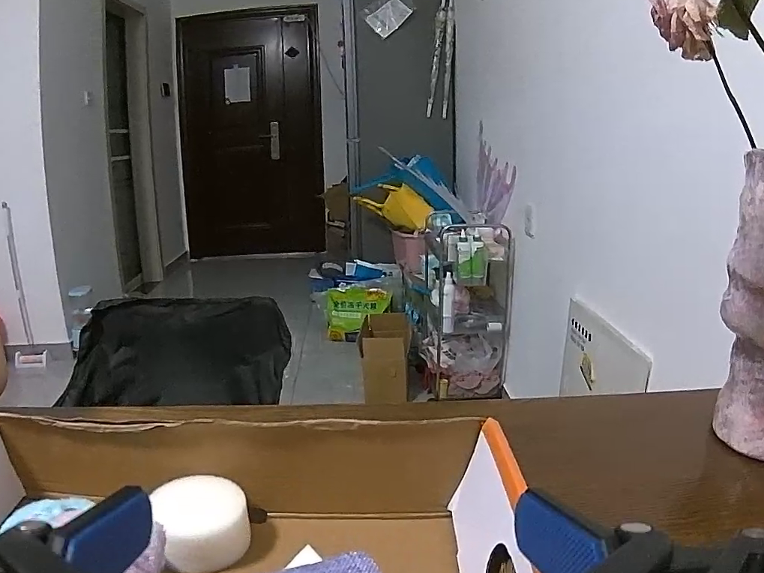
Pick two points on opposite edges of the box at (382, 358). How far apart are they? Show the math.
True size ≈ 17.0 cm
Endpoints: (361, 358), (407, 358)
Size in pixels = 407 − 361 = 46 px
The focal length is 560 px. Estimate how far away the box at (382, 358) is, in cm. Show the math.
Depth = focal length × true size ÷ size in pixels = 560 × 17.0 ÷ 46 = 207.0 cm
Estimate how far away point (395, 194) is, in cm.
245.6
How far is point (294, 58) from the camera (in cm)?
407.9
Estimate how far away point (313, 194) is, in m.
4.547
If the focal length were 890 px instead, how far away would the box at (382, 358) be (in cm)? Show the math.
Depth = focal length × true size ÷ size in pixels = 890 × 17.0 ÷ 46 = 328.9 cm
